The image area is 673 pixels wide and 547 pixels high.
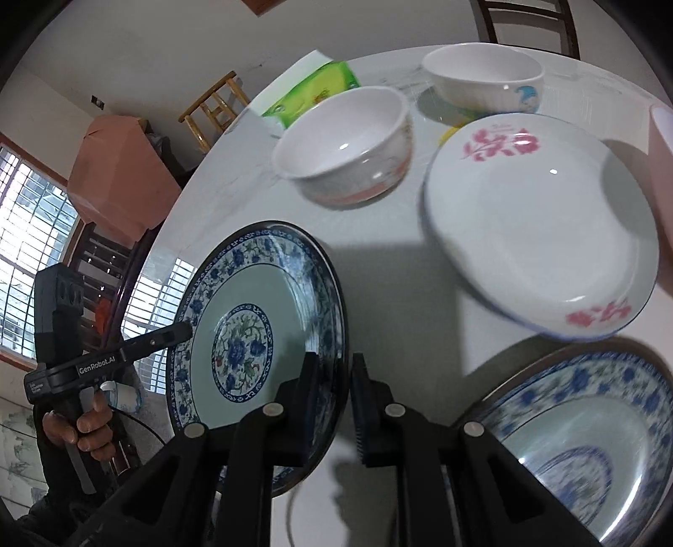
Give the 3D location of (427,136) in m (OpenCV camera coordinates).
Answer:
(0.087, -0.141, 0.192)

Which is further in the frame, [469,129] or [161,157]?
[161,157]

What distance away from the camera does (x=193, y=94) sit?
1121 millimetres

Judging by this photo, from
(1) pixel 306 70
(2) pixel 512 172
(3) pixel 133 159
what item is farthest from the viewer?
(3) pixel 133 159

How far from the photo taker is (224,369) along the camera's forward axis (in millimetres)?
190

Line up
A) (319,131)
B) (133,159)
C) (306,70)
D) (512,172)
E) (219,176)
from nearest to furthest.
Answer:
(512,172) < (319,131) < (306,70) < (219,176) < (133,159)

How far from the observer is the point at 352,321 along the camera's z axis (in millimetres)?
167

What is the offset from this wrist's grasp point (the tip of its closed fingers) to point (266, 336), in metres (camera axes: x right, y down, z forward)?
(-0.047, -0.005, 0.045)

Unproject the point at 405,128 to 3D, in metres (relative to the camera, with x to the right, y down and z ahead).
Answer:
(0.046, -0.104, 0.135)

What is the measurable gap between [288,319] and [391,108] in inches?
6.80

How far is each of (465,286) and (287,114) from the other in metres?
0.279

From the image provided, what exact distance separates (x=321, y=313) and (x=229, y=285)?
0.106 m

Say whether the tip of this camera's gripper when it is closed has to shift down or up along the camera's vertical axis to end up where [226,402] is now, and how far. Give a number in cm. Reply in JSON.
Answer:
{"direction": "down", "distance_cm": 5.0}

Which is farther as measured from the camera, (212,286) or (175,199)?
(175,199)

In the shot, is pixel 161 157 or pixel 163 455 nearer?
pixel 163 455

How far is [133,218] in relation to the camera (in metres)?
1.616

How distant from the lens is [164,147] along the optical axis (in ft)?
5.643

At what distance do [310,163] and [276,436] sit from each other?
0.700 ft

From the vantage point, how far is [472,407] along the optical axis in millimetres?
105

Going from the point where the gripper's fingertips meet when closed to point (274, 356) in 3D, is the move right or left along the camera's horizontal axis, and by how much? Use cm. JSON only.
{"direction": "left", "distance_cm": 4.1}

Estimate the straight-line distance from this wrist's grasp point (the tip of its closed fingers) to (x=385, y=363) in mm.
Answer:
34

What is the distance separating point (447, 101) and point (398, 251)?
14.3 centimetres

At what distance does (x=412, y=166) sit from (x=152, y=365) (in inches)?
15.49

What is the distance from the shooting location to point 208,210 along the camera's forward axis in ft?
1.142

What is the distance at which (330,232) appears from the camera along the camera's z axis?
8.04 inches

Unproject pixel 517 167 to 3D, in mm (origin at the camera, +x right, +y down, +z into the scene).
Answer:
(133, -89, 133)

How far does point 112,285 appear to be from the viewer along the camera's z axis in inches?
82.89
